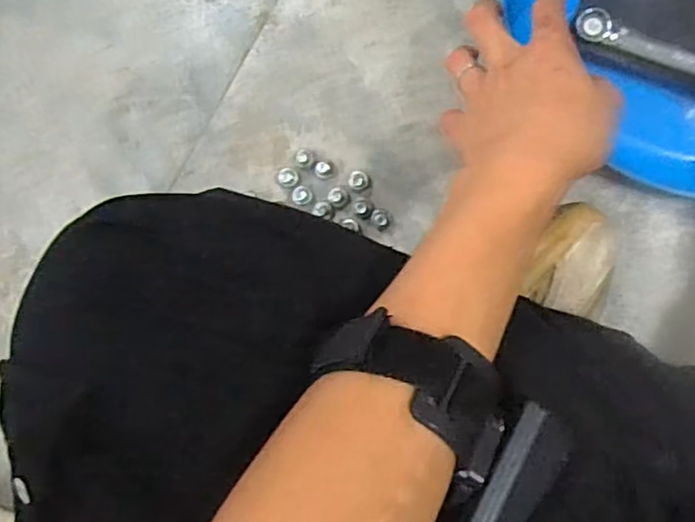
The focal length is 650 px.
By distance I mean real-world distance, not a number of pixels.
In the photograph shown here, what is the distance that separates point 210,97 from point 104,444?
0.277m

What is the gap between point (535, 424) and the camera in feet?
0.862

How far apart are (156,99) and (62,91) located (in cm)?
7.2

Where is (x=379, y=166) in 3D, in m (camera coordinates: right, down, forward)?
(0.022, -0.067, 0.453)

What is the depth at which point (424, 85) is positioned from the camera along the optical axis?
17.48 inches

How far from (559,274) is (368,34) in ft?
0.694

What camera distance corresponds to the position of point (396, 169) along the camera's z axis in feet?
1.479

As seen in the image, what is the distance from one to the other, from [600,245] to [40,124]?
39.2cm

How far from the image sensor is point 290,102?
45.2cm

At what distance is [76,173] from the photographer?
469mm

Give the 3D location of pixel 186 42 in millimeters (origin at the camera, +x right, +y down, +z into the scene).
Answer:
(-116, -157, 457)

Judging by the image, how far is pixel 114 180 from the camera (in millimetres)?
472

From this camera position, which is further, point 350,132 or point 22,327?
point 350,132

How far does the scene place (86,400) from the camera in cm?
25.2

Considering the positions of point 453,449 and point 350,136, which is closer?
point 453,449

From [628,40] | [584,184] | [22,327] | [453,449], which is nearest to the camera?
[453,449]

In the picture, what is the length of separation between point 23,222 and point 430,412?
38.7 cm

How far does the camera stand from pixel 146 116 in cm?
46.3

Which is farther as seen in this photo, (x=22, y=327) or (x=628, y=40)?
(x=628, y=40)

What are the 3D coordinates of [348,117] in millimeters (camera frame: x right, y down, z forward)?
(1, -101, 449)

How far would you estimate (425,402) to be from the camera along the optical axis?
0.229 meters

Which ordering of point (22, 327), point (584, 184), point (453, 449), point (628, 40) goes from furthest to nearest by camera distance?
1. point (584, 184)
2. point (628, 40)
3. point (22, 327)
4. point (453, 449)

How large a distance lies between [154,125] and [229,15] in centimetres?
9.6
